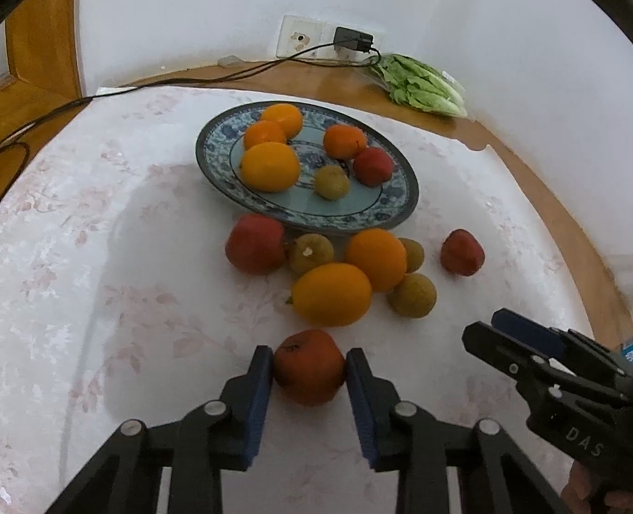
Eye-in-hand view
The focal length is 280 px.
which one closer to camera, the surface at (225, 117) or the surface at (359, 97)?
the surface at (225, 117)
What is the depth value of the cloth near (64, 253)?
12.3 centimetres
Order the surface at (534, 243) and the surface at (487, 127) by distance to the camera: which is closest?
the surface at (534, 243)
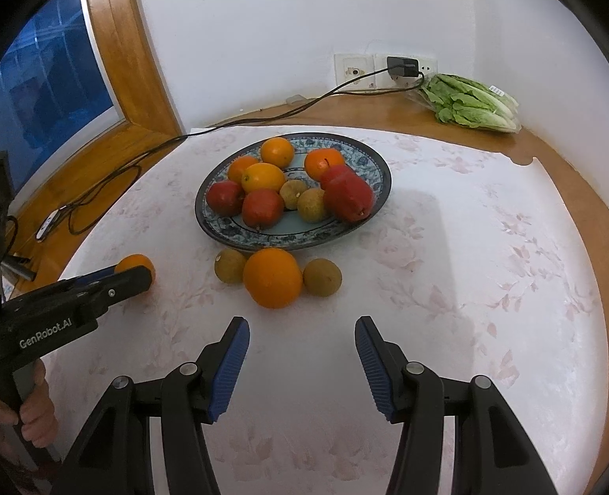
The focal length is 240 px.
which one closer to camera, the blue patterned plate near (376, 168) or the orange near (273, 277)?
the orange
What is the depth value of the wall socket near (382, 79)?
41.8 centimetres
